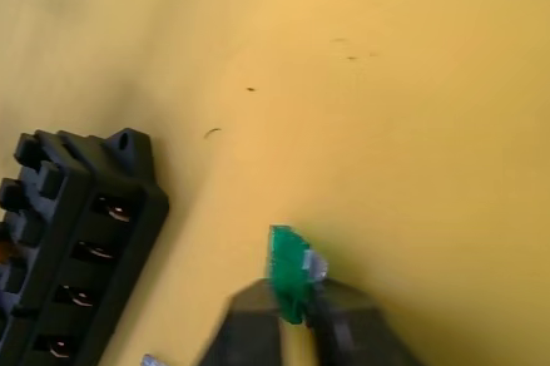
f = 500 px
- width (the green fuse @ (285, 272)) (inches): 0.5
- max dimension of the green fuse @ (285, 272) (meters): 0.018
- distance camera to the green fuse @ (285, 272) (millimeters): 97
